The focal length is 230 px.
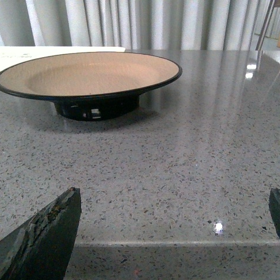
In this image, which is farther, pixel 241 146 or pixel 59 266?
pixel 241 146

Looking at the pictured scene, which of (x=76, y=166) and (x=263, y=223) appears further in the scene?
(x=76, y=166)

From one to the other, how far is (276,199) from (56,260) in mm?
88

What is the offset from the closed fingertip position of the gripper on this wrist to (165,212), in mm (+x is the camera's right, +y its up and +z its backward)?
(4, -23, -50)

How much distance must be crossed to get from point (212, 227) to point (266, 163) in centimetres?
9.3

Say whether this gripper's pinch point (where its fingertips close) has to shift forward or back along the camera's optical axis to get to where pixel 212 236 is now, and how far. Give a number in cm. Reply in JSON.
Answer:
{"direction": "forward", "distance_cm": 3.4}

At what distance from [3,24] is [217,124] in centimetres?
73.4

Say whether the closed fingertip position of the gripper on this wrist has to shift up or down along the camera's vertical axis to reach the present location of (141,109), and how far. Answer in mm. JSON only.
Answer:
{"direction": "up", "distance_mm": 64}

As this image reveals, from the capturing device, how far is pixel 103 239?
5.26 inches

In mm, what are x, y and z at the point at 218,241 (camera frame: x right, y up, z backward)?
(45, -59, -131)

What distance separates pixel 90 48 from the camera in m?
0.659

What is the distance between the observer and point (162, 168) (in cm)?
19.1

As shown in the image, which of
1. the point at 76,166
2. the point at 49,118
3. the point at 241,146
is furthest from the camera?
the point at 49,118

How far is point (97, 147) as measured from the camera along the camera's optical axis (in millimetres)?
221

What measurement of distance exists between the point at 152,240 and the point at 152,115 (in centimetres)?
17.9

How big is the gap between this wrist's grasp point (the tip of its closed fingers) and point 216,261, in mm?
57

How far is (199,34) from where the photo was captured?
2.274ft

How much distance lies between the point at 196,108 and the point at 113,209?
0.202 m

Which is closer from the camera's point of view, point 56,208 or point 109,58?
point 56,208

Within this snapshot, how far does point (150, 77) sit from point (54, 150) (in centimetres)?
17.6

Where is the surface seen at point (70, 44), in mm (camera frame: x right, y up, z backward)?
(-216, 297, -734)

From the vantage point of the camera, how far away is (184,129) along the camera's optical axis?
253 millimetres

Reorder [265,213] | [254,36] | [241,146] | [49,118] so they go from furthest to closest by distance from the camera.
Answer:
[254,36] > [49,118] > [241,146] > [265,213]

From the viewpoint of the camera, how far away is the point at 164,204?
0.155m

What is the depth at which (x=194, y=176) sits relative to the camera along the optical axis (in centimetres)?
18.1

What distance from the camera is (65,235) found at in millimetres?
88

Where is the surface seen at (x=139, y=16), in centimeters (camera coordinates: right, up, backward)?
(0.0, 35.3, -66.3)
